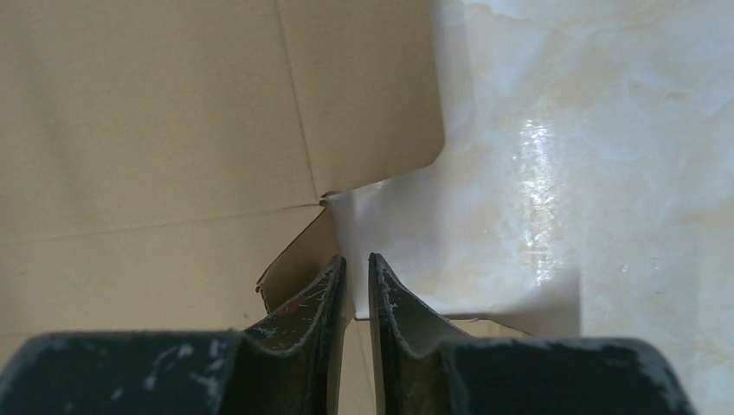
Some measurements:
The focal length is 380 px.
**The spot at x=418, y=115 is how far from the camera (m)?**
It's 0.145 m away.

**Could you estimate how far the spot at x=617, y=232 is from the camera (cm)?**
Depth: 14.2 cm.

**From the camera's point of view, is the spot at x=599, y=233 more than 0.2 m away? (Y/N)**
N

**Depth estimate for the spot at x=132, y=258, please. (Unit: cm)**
It's roughly 19.7 cm from the lens.

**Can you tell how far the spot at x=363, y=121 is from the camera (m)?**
That's 0.149 m.

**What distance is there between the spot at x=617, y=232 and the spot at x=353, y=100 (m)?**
The distance is about 0.114 m.

